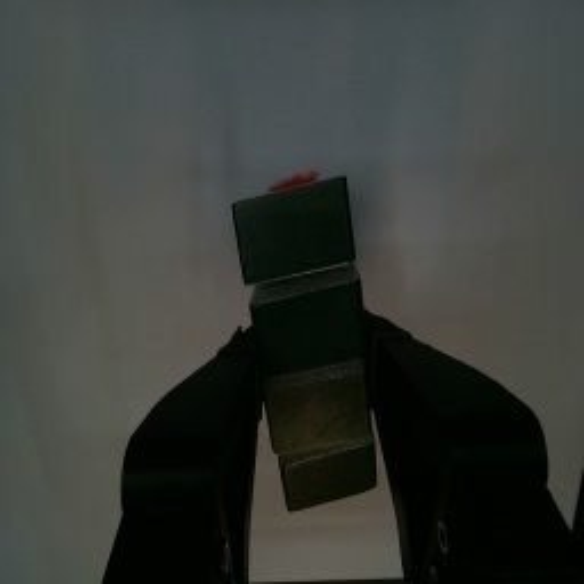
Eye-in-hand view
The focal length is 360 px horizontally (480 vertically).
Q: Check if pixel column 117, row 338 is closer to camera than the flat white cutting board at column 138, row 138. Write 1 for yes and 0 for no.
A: 0
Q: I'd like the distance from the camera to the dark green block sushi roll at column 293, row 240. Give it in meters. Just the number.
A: 0.114
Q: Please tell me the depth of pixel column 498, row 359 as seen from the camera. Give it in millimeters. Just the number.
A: 184
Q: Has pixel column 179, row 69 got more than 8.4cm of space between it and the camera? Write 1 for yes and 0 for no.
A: 1
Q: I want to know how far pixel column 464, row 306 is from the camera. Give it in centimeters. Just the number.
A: 17.8
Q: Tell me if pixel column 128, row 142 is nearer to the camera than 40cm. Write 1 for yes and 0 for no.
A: 1
